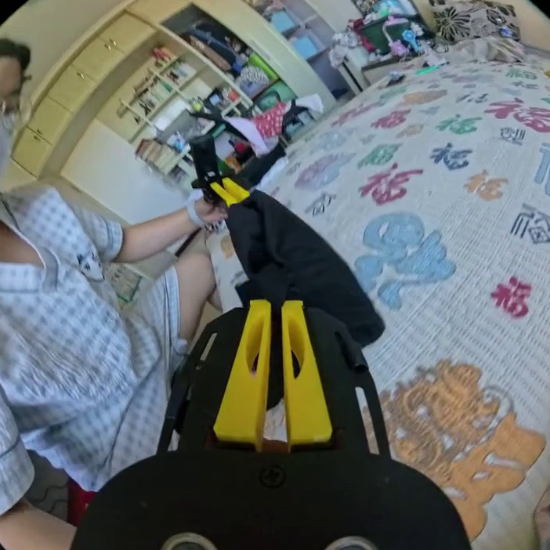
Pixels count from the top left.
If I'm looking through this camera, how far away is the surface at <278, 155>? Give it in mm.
About 757 millimetres.
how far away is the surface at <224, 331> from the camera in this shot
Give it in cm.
It's 9.3 centimetres away.
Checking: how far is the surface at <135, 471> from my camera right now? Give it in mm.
I'd say 35 millimetres.
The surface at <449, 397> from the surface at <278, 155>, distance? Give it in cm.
83.6 centimetres or so.
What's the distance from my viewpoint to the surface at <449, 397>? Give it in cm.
The camera is 13.6 centimetres from the surface at <449, 397>.
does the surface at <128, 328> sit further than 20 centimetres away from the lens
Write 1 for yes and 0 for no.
1
